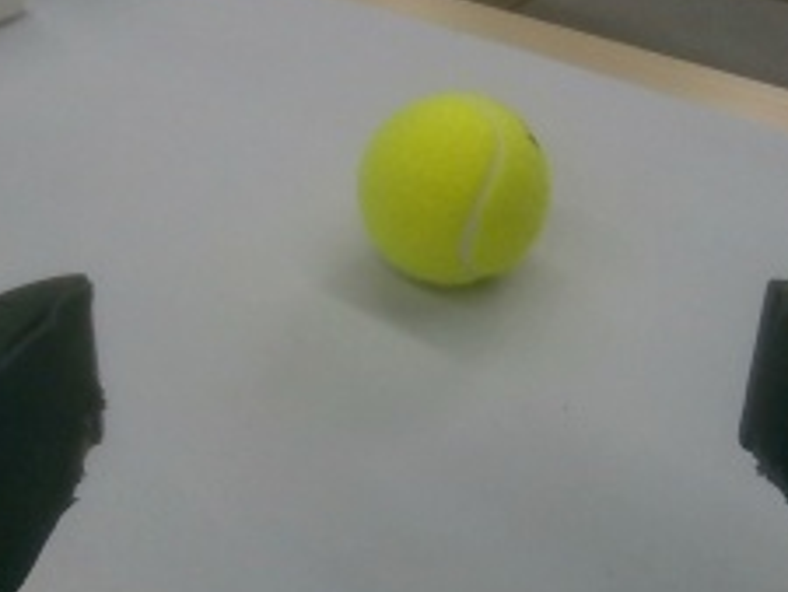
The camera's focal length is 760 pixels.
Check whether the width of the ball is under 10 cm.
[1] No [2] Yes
[2] Yes
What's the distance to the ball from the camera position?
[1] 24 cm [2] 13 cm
[1] 24 cm
